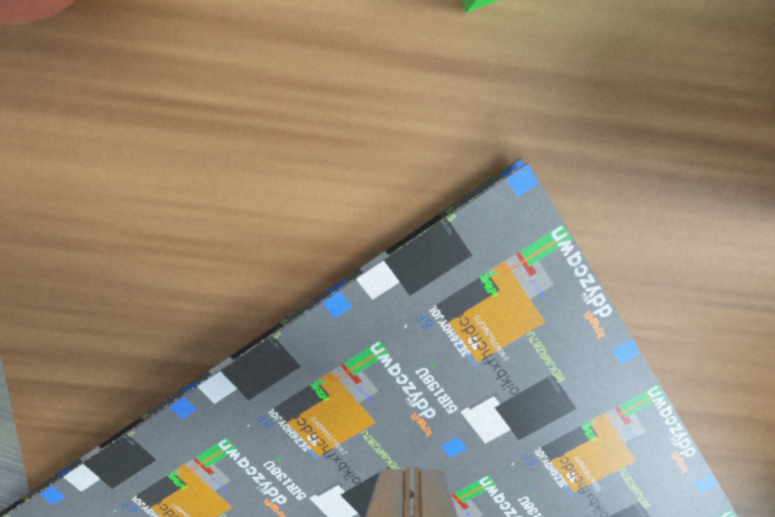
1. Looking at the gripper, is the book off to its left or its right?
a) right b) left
b
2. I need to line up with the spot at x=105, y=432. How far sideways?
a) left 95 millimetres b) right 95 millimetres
a
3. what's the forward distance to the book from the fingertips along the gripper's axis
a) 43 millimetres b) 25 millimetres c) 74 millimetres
a
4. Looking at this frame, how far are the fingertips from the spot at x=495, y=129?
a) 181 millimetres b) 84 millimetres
b
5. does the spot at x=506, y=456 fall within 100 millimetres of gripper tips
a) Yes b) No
a
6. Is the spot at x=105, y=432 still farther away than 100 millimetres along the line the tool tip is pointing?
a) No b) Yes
a
